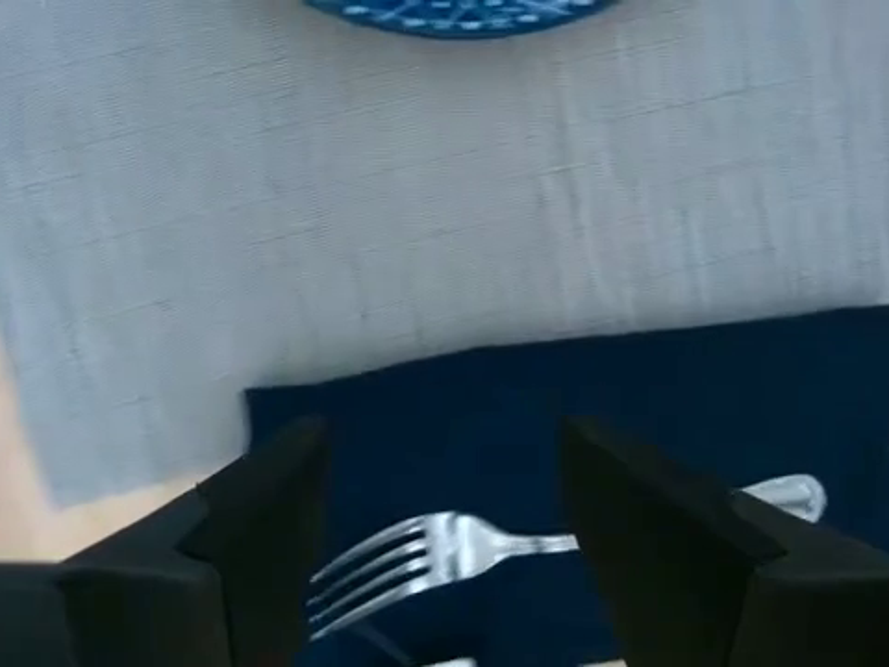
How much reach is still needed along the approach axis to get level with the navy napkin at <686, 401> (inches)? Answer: 3.8 in
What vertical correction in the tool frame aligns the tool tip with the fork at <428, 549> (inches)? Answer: 3.4 in down
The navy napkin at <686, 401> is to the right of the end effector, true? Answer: Yep
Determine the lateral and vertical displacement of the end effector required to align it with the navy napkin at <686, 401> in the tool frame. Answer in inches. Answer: 3.7 in to the right, 1.5 in down
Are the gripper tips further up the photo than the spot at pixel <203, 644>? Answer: Yep
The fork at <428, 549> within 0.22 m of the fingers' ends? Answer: Yep
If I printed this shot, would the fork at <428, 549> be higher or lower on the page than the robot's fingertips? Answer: Lower
